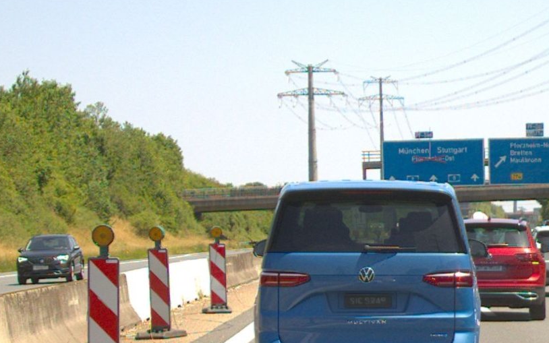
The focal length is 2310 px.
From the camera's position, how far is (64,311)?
86.6 ft

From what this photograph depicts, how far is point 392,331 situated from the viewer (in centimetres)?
1871

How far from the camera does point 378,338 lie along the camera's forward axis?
18.7m

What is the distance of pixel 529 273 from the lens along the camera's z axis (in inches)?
1414

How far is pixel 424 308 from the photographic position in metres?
18.8

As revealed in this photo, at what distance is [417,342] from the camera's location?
1870cm

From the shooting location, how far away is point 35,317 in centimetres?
2446

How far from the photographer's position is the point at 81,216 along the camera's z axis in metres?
20.4
